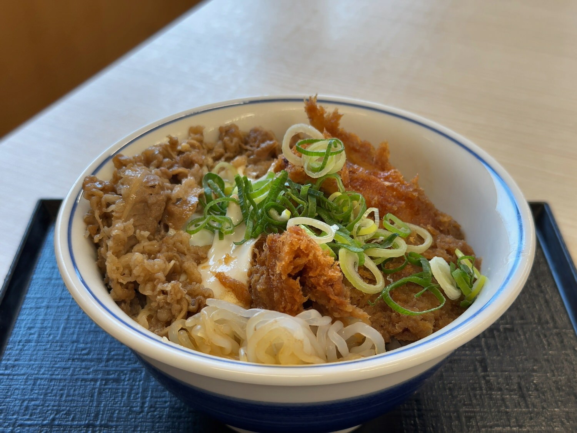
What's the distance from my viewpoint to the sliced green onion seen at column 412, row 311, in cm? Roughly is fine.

The depth is 25 centimetres.

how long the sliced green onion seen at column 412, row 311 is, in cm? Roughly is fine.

Probably 2 centimetres.

